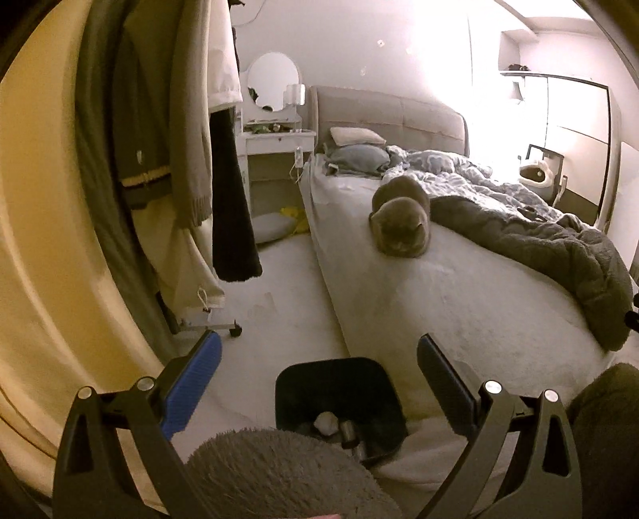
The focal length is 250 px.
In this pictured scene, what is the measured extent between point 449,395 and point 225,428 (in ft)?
2.334

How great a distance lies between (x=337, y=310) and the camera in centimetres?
85.0

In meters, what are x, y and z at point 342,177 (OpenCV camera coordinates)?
(0.132, -0.455, 1.228)

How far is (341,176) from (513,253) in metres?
0.961

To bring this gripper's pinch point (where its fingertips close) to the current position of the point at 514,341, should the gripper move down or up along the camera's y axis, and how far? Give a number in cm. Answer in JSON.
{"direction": "down", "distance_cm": 9.0}

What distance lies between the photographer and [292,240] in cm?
155.3

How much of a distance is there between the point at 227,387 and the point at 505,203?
1602 millimetres

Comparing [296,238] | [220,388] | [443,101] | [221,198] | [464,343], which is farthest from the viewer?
[443,101]

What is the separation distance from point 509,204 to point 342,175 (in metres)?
0.982

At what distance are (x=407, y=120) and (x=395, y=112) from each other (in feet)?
0.411

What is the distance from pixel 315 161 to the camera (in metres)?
1.570

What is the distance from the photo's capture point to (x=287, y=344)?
0.851 meters

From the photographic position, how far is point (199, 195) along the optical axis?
0.382 meters

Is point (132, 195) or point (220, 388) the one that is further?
point (220, 388)

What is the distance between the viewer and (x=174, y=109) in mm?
288

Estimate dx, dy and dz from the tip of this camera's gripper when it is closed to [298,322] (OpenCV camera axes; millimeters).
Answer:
(-75, 194, 818)

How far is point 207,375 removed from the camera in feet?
0.300

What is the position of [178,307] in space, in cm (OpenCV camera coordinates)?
(-36.4, 11.3, 56.6)

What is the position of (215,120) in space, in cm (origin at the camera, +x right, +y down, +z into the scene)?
(-25.4, -35.8, 49.7)

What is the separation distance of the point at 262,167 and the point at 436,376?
6.161ft

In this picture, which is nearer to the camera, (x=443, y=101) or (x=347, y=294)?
(x=347, y=294)

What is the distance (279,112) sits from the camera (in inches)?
65.25

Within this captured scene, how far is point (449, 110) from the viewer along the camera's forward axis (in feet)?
5.824

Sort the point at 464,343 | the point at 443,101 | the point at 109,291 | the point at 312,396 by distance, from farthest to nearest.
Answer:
the point at 443,101, the point at 312,396, the point at 109,291, the point at 464,343

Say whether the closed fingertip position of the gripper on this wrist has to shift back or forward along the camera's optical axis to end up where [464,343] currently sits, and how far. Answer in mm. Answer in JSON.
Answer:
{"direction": "forward", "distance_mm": 182}

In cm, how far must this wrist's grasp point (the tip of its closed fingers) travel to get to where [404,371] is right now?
34.0

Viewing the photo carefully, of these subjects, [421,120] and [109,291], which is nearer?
[109,291]
